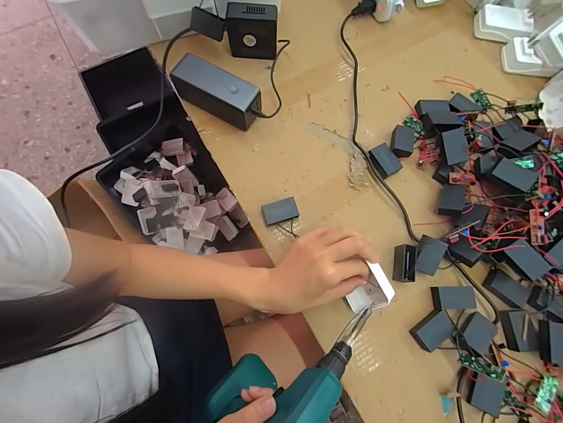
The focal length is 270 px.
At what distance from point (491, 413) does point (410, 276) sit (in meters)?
0.176

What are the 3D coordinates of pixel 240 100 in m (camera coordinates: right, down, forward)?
(-0.057, -0.156, 0.377)

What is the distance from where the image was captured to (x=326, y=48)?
469 millimetres

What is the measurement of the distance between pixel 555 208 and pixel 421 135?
0.631 feet

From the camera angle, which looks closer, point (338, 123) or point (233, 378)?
point (233, 378)

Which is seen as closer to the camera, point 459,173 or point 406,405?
point 406,405

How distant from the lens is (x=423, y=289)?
1.206 feet

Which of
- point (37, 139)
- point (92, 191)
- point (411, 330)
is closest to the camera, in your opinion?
point (411, 330)

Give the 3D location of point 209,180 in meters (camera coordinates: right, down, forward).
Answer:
(-0.280, -0.121, 1.045)

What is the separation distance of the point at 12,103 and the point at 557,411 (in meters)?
1.917

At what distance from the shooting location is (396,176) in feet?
1.347

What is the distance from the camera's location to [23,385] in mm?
184

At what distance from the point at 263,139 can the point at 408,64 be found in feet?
0.963

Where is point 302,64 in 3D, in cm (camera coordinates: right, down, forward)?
(3.6, -25.3, 46.0)

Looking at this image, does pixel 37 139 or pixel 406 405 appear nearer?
pixel 406 405

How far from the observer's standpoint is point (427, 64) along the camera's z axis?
472 millimetres

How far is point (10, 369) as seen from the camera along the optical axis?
0.179 meters

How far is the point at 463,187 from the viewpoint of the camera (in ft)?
1.268

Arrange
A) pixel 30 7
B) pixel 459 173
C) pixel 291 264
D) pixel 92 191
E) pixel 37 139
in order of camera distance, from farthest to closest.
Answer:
pixel 30 7 → pixel 37 139 → pixel 92 191 → pixel 459 173 → pixel 291 264

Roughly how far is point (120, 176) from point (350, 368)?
0.922 meters

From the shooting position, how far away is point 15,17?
1.314 meters

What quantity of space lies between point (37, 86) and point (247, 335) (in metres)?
1.512

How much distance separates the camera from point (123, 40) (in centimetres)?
44.7
